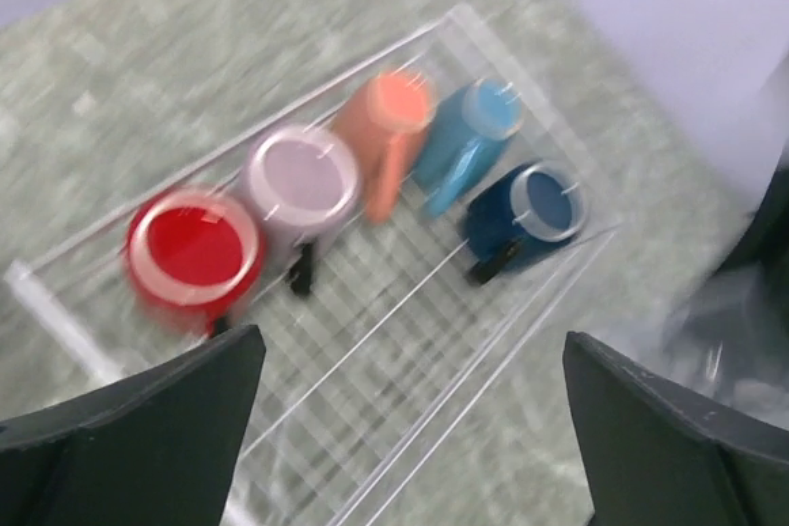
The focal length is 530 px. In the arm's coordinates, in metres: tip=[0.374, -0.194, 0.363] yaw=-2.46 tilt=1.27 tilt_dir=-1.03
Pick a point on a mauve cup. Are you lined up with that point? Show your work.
Mauve cup: at (300, 182)
Where the gripper would land if lowered straight down: (259, 428)
Error right in the image: about -0.007 m, ignoring height (the point only appears right of the landing spot because of the viewpoint)
Error up in the image: about 0.158 m
Image right, in the arm's axes = (cos(yaw), sin(yaw)) = (cos(-2.46), sin(-2.46)) = (-0.777, -0.630)
Image up, in the arm's axes = (-sin(yaw), cos(yaw)) = (0.630, -0.777)
Move = error right * image right + error up * image up = -0.007 * (-0.777, -0.630) + 0.158 * (0.630, -0.777) = (0.105, -0.118) m
Target = tip + move = (0.374, -0.194) + (0.105, -0.118) = (0.479, -0.312) m
Length of the move = sqrt(0.105^2 + (-0.118)^2) = 0.158 m
Lined up (within 0.02 m)? 0.158 >= 0.02, so no
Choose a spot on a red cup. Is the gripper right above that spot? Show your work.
Red cup: at (194, 250)
Where the gripper would land if lowered straight down: (259, 428)
Error right in the image: about -0.068 m
Error up in the image: about 0.096 m
Image right, in the arm's axes = (cos(yaw), sin(yaw)) = (cos(-2.46), sin(-2.46)) = (-0.777, -0.630)
Image up, in the arm's axes = (-sin(yaw), cos(yaw)) = (0.630, -0.777)
Move = error right * image right + error up * image up = -0.068 * (-0.777, -0.630) + 0.096 * (0.630, -0.777) = (0.113, -0.032) m
Target = tip + move = (0.374, -0.194) + (0.113, -0.032) = (0.487, -0.226) m
Length of the move = sqrt(0.113^2 + (-0.032)^2) = 0.117 m
Lined up (within 0.02 m)? 0.117 >= 0.02, so no
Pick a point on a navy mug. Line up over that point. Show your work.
Navy mug: at (533, 212)
Where the gripper would land if lowered straight down: (259, 428)
Error right in the image: about 0.189 m
Error up in the image: about 0.178 m
Image right, in the arm's axes = (cos(yaw), sin(yaw)) = (cos(-2.46), sin(-2.46)) = (-0.777, -0.630)
Image up, in the arm's axes = (-sin(yaw), cos(yaw)) = (0.630, -0.777)
Move = error right * image right + error up * image up = 0.189 * (-0.777, -0.630) + 0.178 * (0.630, -0.777) = (-0.035, -0.257) m
Target = tip + move = (0.374, -0.194) + (-0.035, -0.257) = (0.339, -0.451) m
Length of the move = sqrt((-0.035)^2 + (-0.257)^2) = 0.259 m
Lined up to begin with (within 0.02 m)? 0.259 >= 0.02, so no
